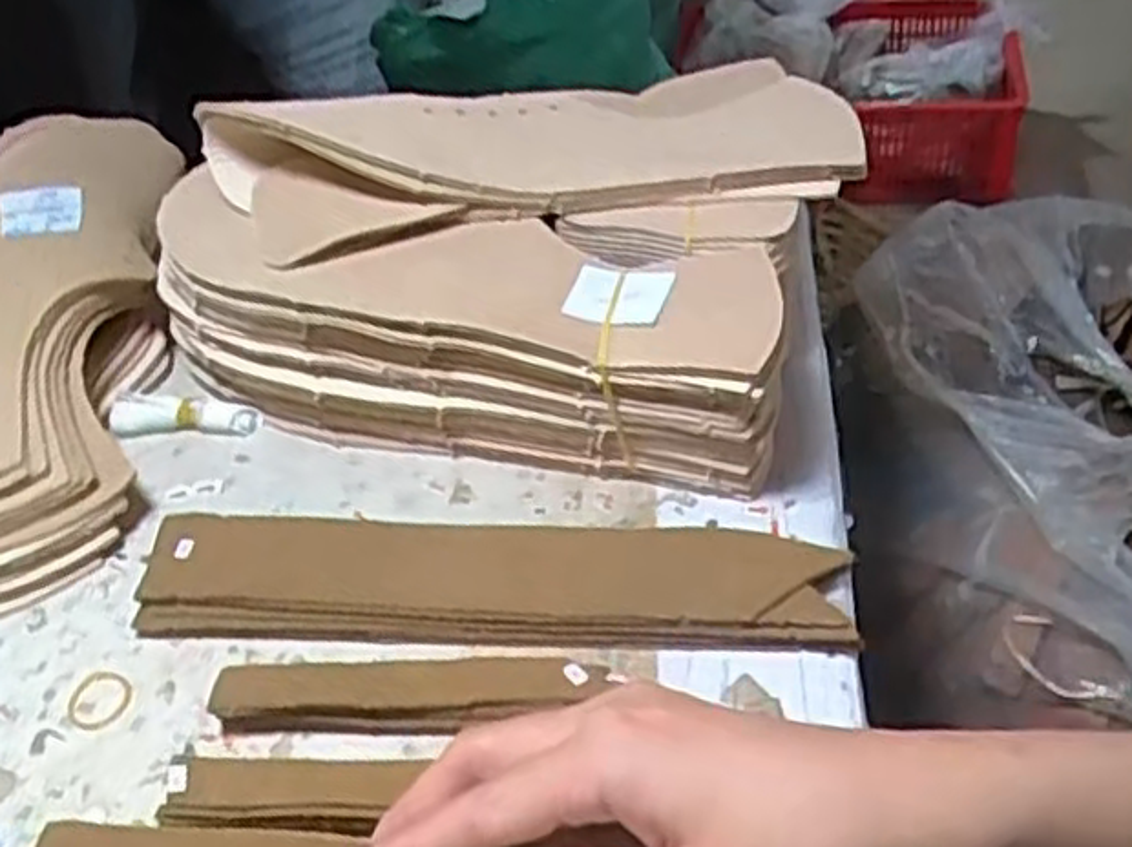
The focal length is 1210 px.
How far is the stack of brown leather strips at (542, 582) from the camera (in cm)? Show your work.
Edge pixels: (137, 595), (849, 616)
Physical span ≈ 24.8 cm
Apparent span = √((849 − 137)² + (616 − 595)²) = 712 px
Depth = focal length × physical span ÷ apparent span = 1210 × 24.8 ÷ 712 = 42.1 cm
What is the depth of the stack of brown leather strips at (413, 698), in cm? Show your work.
Edge pixels: (208, 698), (613, 685)
Physical span ≈ 13.1 cm
Apparent span = √((613 − 208)² + (698 − 685)²) = 405 px
Depth = focal length × physical span ÷ apparent span = 1210 × 13.1 ÷ 405 = 39.1 cm
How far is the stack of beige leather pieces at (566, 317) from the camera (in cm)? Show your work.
Edge pixels: (160, 206), (786, 295)
Physical span ≈ 26.5 cm
Apparent span = √((786 − 160)² + (295 − 206)²) = 632 px
Depth = focal length × physical span ÷ apparent span = 1210 × 26.5 ÷ 632 = 50.7 cm
